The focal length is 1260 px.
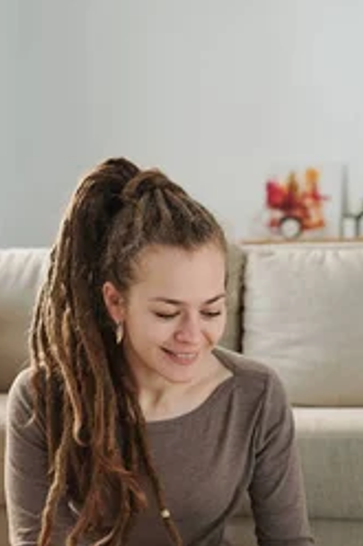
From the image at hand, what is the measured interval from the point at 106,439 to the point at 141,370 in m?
0.12

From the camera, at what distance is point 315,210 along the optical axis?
5.48 meters

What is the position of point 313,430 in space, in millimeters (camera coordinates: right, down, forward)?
(225, 267, 2131)

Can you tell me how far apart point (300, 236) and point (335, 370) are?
9.01 ft

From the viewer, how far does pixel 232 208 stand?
221 inches

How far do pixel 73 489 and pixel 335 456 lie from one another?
653 mm

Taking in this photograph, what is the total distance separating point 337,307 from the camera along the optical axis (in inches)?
111

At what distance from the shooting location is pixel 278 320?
2848mm

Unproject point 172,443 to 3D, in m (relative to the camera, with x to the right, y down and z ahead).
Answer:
(-0.01, 0.22, 1.64)

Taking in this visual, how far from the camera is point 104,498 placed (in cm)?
161

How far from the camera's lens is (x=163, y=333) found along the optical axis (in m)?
1.49

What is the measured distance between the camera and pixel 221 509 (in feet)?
5.50

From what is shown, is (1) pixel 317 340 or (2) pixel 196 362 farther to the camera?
(1) pixel 317 340

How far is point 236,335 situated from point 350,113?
280 cm

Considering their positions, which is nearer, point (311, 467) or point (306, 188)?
point (311, 467)

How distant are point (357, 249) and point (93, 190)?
1465mm

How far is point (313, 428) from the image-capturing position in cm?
214

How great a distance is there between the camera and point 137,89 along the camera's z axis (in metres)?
5.81

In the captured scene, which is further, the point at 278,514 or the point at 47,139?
the point at 47,139

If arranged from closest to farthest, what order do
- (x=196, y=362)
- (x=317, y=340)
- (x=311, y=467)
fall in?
(x=196, y=362) < (x=311, y=467) < (x=317, y=340)

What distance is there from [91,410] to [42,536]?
0.17 m

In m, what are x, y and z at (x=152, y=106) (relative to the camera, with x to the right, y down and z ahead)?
(-0.13, -0.74, 5.78)

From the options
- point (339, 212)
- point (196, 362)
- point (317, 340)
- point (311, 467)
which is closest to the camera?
point (196, 362)
